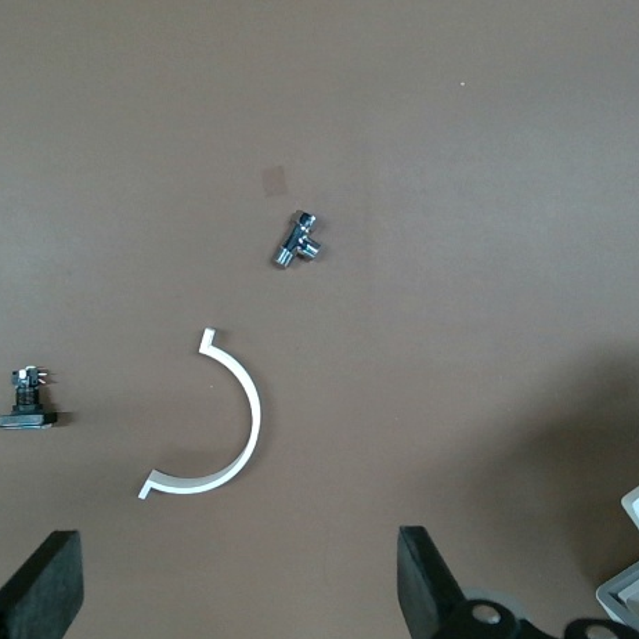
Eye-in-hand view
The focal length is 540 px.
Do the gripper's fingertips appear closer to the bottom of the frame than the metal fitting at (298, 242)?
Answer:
yes
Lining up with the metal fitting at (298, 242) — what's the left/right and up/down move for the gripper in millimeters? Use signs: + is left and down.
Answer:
[-31, -125]
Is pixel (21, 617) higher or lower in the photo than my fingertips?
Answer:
lower
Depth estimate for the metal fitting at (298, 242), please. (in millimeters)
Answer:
545
